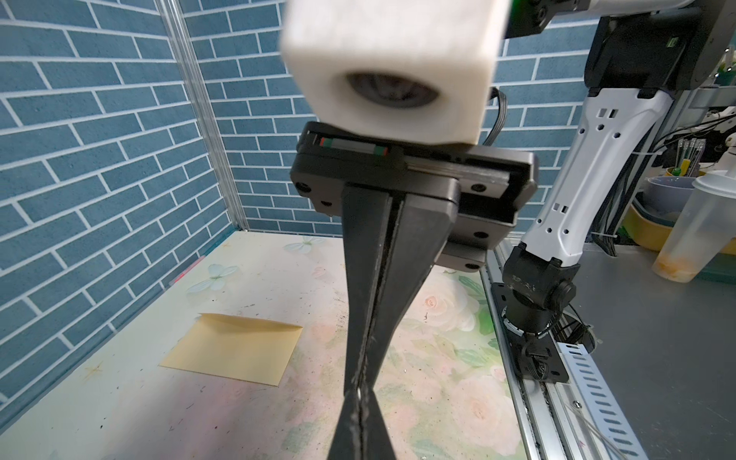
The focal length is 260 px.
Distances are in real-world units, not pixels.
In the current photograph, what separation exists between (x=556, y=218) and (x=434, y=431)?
0.31m

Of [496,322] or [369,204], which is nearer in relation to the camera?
[369,204]

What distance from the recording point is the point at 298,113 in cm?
65.7

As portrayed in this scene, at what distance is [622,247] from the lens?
2.078ft

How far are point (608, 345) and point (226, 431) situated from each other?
0.61 meters

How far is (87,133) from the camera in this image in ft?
1.53

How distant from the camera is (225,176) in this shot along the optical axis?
77.6 centimetres

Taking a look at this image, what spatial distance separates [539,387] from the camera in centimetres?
38.4

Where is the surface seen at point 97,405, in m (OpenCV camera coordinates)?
(-0.403, 0.221, 0.397)

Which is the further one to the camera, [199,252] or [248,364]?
[199,252]

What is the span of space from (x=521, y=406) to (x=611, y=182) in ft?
0.97

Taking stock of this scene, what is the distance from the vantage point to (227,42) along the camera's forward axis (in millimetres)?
606

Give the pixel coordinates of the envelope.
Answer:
(235, 353)

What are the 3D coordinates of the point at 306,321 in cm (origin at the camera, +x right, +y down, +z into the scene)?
(-10.0, 12.7, 50.5)

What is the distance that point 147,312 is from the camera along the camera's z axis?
1.808ft

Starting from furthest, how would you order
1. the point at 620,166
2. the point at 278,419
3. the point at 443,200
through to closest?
the point at 278,419 → the point at 620,166 → the point at 443,200

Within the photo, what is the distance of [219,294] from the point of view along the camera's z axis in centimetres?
58.2

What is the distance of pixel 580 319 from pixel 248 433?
0.58 m

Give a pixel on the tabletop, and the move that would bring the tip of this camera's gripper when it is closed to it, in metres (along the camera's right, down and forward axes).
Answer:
(119,406), offset (-0.365, 0.170, 0.299)
